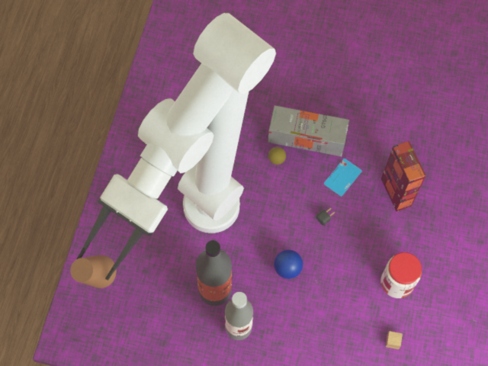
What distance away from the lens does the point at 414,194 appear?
7.356ft

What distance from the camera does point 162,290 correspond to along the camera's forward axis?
223.5cm

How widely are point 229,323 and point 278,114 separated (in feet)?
1.759

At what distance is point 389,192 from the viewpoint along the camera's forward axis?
2320 mm

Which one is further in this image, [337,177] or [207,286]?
[337,177]

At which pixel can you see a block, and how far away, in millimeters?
[393,340], 2168 millimeters

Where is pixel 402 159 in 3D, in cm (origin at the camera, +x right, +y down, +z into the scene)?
(35.1, -5.2, 216.3)

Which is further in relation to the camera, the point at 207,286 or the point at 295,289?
the point at 295,289

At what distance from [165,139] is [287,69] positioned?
0.676 meters

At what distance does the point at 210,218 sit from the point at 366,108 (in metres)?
0.490

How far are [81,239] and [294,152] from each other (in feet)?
1.810

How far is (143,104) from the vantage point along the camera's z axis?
7.937 ft

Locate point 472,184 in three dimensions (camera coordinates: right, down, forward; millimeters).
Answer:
(550, 3, 2348)

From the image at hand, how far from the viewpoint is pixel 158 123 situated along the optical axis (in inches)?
73.93

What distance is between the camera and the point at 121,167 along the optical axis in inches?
92.62

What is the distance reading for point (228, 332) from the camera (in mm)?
2175

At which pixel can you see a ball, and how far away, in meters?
[277,155], 2.325 meters

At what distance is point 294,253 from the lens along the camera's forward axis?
2.213 metres

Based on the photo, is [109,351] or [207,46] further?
[109,351]
